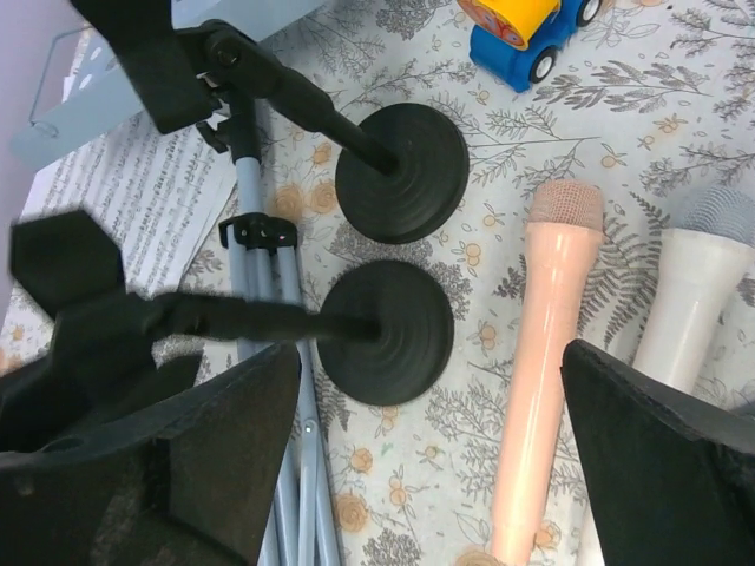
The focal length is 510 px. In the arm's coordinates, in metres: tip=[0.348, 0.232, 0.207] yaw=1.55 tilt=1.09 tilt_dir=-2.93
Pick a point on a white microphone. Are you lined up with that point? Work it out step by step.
White microphone: at (708, 247)
Where the gripper would land if lowered straight down: (550, 362)
Offset right in the picture ≈ 0.087 m
Offset up in the picture ≈ 0.058 m
Picture right, in the arm's axes = (cos(yaw), sin(yaw)) = (cos(1.55), sin(1.55)) = (0.021, 1.000)
Picture up, in the arm's axes = (-sin(yaw), cos(yaw)) = (-1.000, 0.021)
Move = offset right × picture right + offset up × picture up = 0.087 × (0.021, 1.000) + 0.058 × (-1.000, 0.021) = (-0.056, 0.088) m
Goal = tip + move = (0.348, 0.232) + (-0.056, 0.088) = (0.292, 0.320) m
Distance to move = √((-0.056)² + 0.088²) = 0.104 m
Lined up (within 0.02 m)? 0.104 ≥ 0.02, so no
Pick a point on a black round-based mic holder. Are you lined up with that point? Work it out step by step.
Black round-based mic holder: at (385, 370)
Where the gripper would land if lowered straight down: (550, 362)
Offset right in the picture ≈ -0.122 m
Offset up in the picture ≈ -0.005 m
Picture right, in the arm's axes = (cos(yaw), sin(yaw)) = (cos(1.55), sin(1.55)) = (0.021, 1.000)
Picture up, in the arm's axes = (-sin(yaw), cos(yaw)) = (-1.000, 0.021)
Move = offset right × picture right + offset up × picture up = -0.122 × (0.021, 1.000) + (-0.005) × (-1.000, 0.021) = (0.002, -0.122) m
Goal = tip + move = (0.348, 0.232) + (0.002, -0.122) = (0.350, 0.110) m
Distance to move = √(0.002² + (-0.122)²) = 0.122 m
Lined up (within 0.02 m)? 0.122 ≥ 0.02, so no
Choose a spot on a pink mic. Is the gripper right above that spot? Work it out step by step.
Pink mic: at (565, 235)
Where the gripper would land if lowered straight down: (550, 362)
Offset right in the picture ≈ 0.014 m
Offset up in the picture ≈ 0.072 m
Picture right, in the arm's axes = (cos(yaw), sin(yaw)) = (cos(1.55), sin(1.55)) = (0.021, 1.000)
Picture up, in the arm's axes = (-sin(yaw), cos(yaw)) = (-1.000, 0.021)
Move = offset right × picture right + offset up × picture up = 0.014 × (0.021, 1.000) + 0.072 × (-1.000, 0.021) = (-0.072, 0.016) m
Goal = tip + move = (0.348, 0.232) + (-0.072, 0.016) = (0.276, 0.248) m
Distance to move = √((-0.072)² + 0.016²) = 0.074 m
Lined up (within 0.02 m)? 0.074 ≥ 0.02, so no
